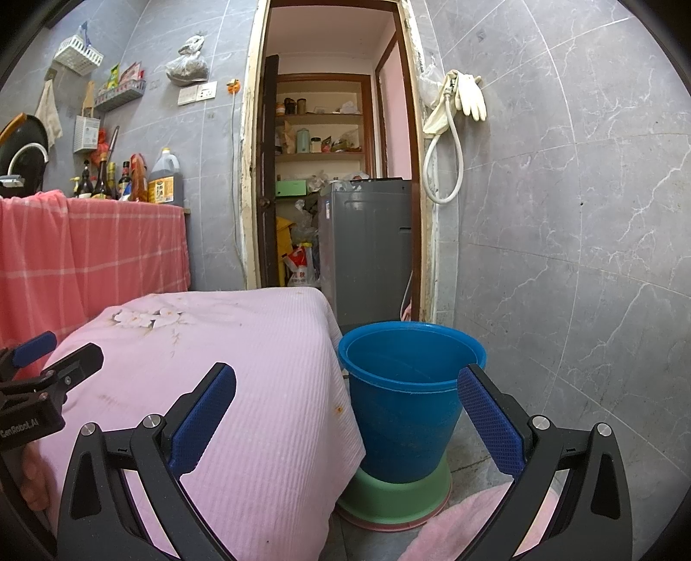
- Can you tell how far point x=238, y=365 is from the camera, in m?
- Estimated at 0.24 metres.
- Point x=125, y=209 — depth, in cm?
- Depth: 45 centimetres.
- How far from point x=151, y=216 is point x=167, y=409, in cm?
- I'd say 64 centimetres.
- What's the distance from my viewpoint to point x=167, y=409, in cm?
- 16 centimetres or so.
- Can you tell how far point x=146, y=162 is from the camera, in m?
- It's 0.76 metres away.
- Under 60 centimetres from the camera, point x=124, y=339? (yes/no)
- yes
